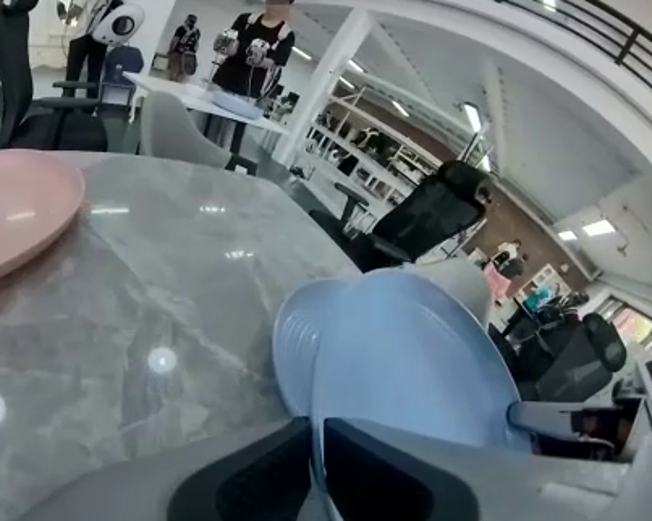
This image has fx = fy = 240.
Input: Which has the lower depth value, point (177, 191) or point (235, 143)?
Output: point (177, 191)
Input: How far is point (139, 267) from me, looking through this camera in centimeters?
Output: ~21.7 centimeters
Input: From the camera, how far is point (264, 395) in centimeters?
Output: ~19.2 centimeters
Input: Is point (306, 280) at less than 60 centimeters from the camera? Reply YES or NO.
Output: YES
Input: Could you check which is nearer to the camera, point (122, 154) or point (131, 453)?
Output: point (131, 453)
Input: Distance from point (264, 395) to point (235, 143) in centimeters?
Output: ~135.7 centimeters
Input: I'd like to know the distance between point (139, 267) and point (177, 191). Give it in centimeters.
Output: ~18.5 centimeters
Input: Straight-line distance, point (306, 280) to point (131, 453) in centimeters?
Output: ~29.0 centimeters
